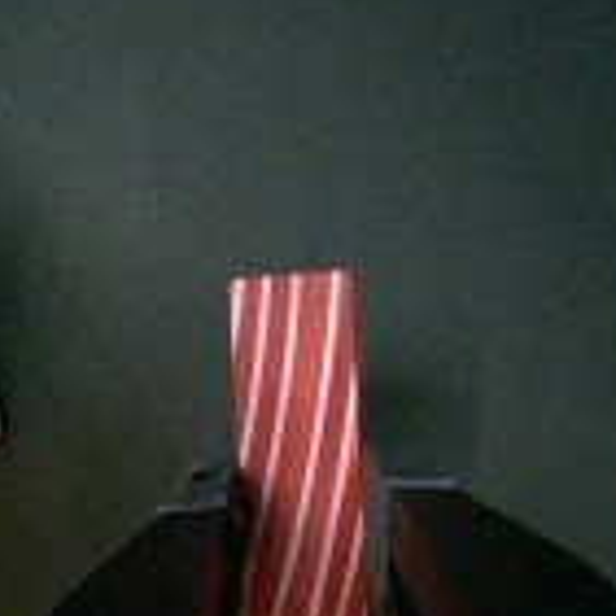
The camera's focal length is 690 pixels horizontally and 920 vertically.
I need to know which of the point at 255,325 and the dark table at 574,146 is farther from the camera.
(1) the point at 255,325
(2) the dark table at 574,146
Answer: 2
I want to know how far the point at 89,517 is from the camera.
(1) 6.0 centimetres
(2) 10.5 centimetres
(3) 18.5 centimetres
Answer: 3
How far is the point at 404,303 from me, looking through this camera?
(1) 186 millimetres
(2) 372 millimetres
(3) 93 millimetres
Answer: 1
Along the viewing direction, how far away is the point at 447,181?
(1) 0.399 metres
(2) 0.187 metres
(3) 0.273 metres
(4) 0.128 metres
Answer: 2
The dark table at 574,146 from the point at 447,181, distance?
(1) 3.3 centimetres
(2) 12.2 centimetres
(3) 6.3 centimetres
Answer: 1
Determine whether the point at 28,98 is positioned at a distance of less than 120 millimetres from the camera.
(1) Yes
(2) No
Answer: 2
